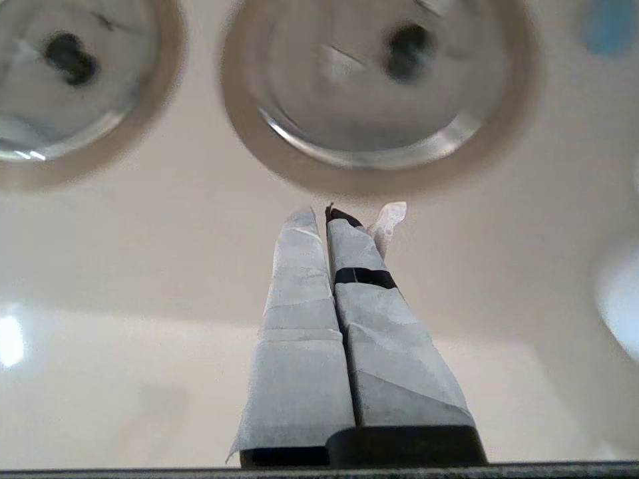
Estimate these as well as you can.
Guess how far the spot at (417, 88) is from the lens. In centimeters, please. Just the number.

41.3

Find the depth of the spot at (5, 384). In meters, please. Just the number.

0.361

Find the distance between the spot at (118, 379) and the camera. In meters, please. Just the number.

0.360

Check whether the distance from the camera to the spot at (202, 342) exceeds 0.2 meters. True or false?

True.

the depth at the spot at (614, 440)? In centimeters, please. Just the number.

32.5

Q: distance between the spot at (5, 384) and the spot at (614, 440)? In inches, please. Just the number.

19.6

